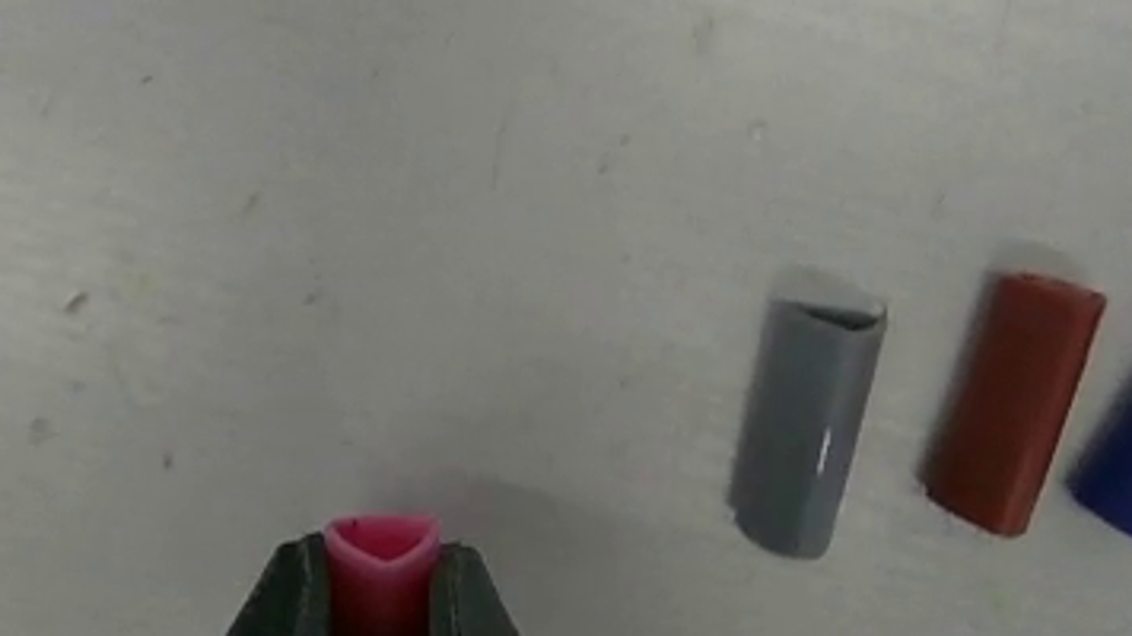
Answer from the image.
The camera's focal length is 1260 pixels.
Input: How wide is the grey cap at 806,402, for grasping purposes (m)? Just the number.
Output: 0.013
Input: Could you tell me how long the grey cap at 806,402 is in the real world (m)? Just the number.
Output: 0.032
